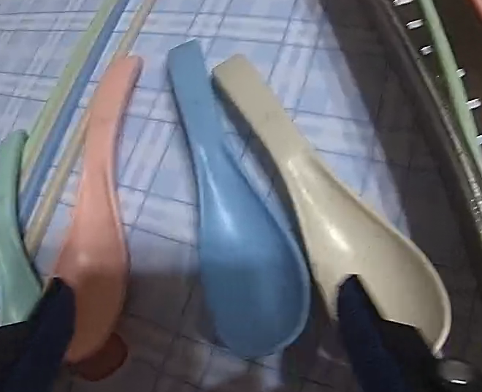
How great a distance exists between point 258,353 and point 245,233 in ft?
0.146

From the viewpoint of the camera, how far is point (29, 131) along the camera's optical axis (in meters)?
0.225

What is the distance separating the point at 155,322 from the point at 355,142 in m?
0.105

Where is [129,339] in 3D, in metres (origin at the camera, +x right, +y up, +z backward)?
(-0.043, -0.057, -0.167)

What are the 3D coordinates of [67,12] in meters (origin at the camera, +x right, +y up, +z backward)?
(-0.111, 0.118, -0.257)

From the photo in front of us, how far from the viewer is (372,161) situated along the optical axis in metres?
0.169

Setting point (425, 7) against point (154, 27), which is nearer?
point (425, 7)

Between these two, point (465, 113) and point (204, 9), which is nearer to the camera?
point (465, 113)

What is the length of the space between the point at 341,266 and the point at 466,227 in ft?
0.150

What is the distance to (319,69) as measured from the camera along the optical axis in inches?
7.52

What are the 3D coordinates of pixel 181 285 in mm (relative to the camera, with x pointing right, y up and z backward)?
(-23, -34, -171)

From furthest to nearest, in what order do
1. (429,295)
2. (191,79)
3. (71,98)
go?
(71,98) → (191,79) → (429,295)

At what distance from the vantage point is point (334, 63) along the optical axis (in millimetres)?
190

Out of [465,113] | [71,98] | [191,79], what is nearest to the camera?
[465,113]

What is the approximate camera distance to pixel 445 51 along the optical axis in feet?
0.572

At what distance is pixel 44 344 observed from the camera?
0.288ft

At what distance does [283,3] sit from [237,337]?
0.160 m

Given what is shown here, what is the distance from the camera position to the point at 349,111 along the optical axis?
0.180 m

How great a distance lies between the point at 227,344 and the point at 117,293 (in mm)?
48

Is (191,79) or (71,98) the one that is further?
(71,98)

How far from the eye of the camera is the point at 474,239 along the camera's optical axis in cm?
13.2

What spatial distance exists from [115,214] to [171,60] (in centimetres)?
7.5

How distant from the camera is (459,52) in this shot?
0.175m
